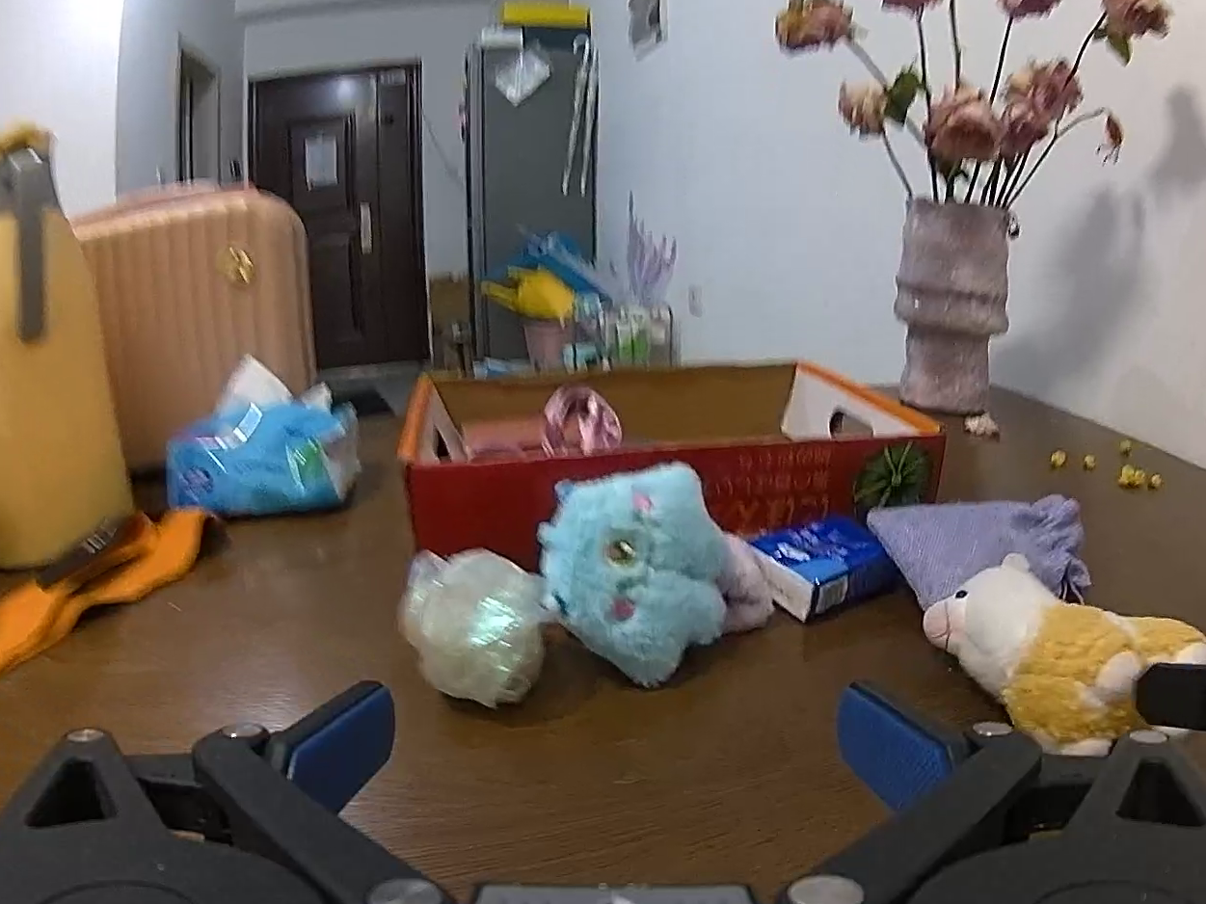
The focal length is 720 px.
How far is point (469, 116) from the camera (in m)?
2.75
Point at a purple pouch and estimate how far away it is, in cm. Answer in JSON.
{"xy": [979, 539], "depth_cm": 35.1}
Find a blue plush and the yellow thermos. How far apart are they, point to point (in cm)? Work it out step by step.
Blue plush: at (632, 568), depth ≈ 29.0 cm
Yellow thermos: at (25, 370), depth ≈ 34.8 cm
Gap across the image ≈ 41.3 cm
Depth gap = 34.8 − 29.0 = 5.8 cm
Total distance = √(gap across the image² + depth gap²) = √(41.3² + 5.8²) = 41.7 cm
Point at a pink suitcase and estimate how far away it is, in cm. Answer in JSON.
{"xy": [199, 293], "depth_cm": 50.1}
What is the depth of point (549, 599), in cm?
28.9
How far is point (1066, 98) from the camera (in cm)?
53.4
